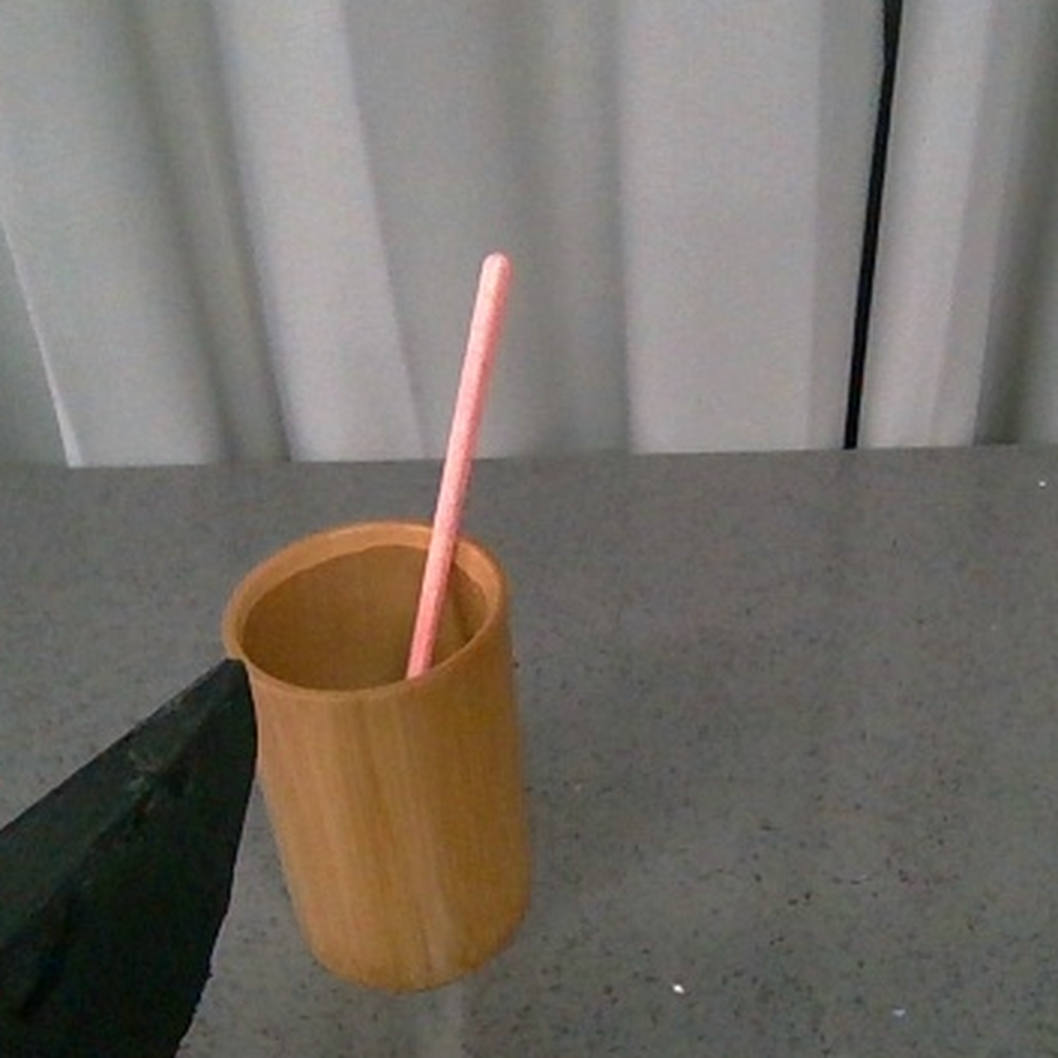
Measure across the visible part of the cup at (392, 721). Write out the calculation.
True size ≈ 14.6 cm
Edges: (344, 529), (457, 976)
Size in the image = √((457 - 344)² + (976 - 529)²) = 461 px
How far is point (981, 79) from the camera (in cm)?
55.2
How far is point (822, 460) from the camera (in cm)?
65.0
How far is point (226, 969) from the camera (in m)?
0.384
